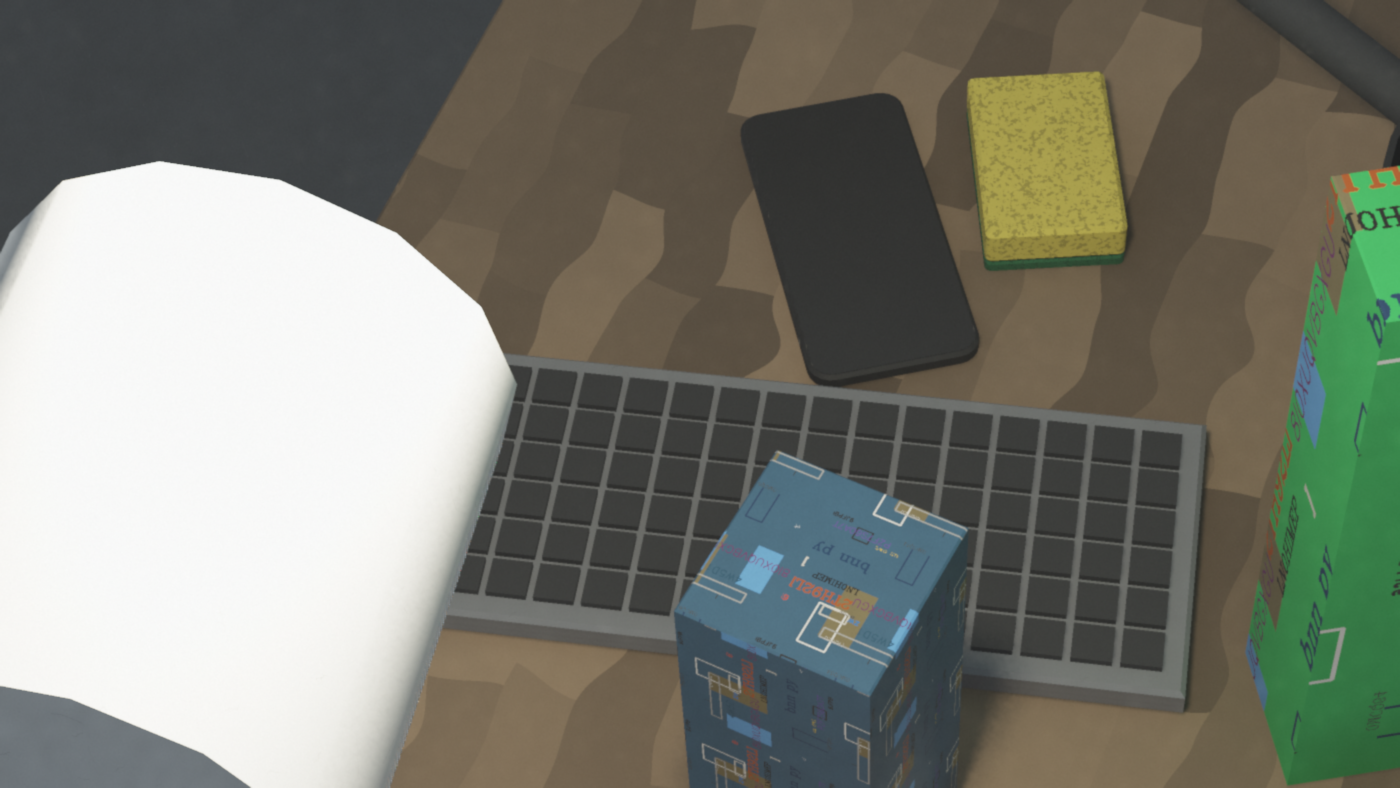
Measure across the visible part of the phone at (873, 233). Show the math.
Real span ≈ 7.4 cm
Edge pixels: (776, 262), (939, 215)
Span in pixels = √((939 − 776)² + (262 − 215)²) = 170 px
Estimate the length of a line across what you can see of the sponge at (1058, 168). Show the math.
Real span ≈ 6.1 cm
Edge pixels: (974, 179), (1116, 162)
Span in pixels = √((1116 − 974)² + (179 − 162)²) = 143 px
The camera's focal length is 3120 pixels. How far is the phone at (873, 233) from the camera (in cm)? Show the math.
Distance = focal length × real span ÷ span in pixels = 3120 × 7.4 ÷ 170 = 135.8 cm
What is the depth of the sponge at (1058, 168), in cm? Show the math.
Distance = focal length × real span ÷ span in pixels = 3120 × 6.1 ÷ 143 = 133.1 cm
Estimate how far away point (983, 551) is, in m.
1.219
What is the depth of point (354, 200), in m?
2.192
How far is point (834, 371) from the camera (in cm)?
128.6
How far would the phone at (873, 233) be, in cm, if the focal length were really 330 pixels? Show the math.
Distance = focal length × real span ÷ span in pixels = 330 × 7.4 ÷ 170 = 14.4 cm
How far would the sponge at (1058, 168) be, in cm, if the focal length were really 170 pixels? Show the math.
Distance = focal length × real span ÷ span in pixels = 170 × 6.1 ÷ 143 = 7.3 cm
